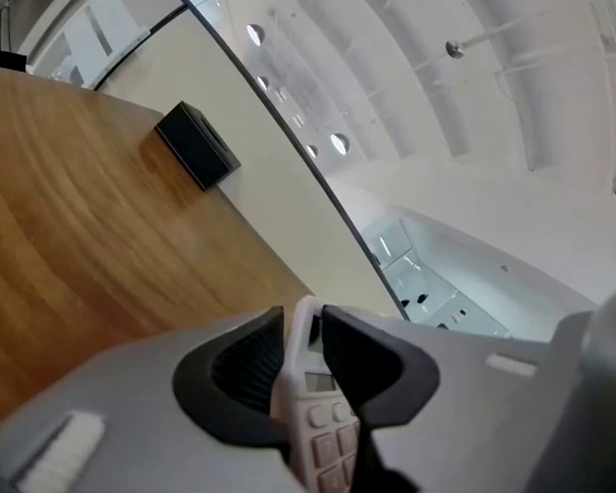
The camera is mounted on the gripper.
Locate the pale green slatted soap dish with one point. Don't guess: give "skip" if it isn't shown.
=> skip
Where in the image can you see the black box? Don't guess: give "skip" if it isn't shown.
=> column 196, row 145
